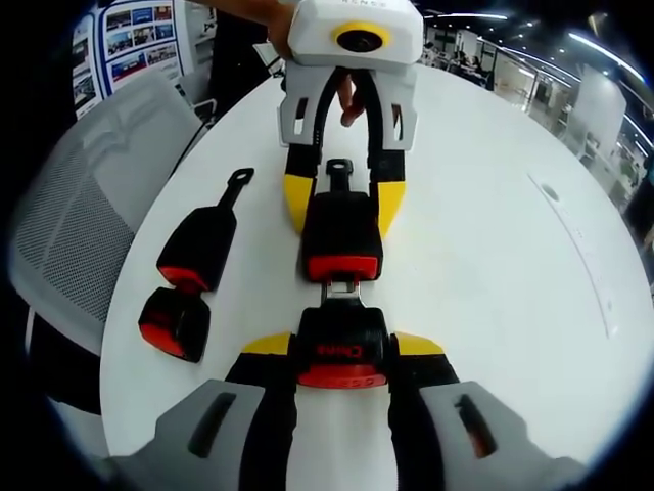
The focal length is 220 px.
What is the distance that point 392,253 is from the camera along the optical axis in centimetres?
16.6

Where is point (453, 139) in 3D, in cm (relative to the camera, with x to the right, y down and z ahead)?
(20.2, -17.3, 29.9)

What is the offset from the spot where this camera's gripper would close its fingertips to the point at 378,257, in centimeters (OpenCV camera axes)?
(2.3, -5.2, 0.6)

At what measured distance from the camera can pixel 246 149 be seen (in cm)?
28.2

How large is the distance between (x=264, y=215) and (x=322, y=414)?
0.170m

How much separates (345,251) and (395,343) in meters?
0.062

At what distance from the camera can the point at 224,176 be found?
24.2cm

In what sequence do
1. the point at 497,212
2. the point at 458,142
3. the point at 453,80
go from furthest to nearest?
1. the point at 453,80
2. the point at 458,142
3. the point at 497,212

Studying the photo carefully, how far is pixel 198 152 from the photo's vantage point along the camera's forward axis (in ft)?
0.974

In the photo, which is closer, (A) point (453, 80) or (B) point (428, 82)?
(B) point (428, 82)

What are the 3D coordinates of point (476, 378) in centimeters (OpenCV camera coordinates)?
(9.6, 9.3, 10.0)

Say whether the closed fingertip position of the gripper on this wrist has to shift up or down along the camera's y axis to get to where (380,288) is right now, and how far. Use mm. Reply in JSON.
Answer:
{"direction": "up", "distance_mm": 28}

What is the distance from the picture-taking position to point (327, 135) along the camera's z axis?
293 mm

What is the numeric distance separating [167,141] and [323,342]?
40.1 cm

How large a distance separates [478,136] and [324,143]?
31.2cm

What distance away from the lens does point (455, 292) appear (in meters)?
0.142

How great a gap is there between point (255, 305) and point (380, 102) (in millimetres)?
165

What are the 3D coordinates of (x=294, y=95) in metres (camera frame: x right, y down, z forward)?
(-0.026, -0.094, 0.116)

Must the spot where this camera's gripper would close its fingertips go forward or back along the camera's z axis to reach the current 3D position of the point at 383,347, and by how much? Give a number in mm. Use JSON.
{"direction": "back", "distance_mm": 24}

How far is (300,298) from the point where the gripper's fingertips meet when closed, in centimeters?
4.0

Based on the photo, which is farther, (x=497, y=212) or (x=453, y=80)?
(x=453, y=80)

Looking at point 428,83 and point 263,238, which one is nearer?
point 263,238

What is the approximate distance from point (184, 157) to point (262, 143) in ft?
0.514

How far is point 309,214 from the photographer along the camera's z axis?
6.04 inches

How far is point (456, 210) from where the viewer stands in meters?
0.194

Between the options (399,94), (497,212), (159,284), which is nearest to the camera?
(399,94)

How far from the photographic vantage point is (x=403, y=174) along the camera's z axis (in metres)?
0.147
